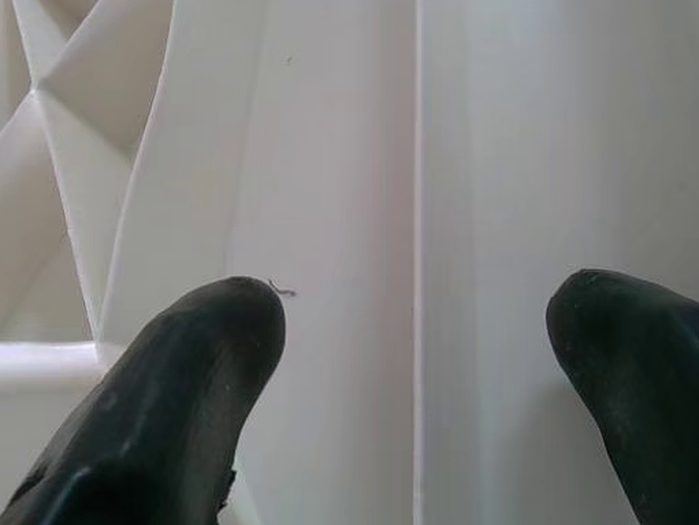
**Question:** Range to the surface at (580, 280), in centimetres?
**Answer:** 8.9 cm

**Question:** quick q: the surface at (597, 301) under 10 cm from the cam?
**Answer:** yes

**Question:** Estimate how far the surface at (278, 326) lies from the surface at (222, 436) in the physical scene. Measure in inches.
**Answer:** 1.1 in

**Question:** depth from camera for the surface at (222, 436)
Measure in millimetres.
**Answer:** 75 mm

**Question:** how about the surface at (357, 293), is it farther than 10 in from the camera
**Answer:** no

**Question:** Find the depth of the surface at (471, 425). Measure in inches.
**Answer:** 4.1 in

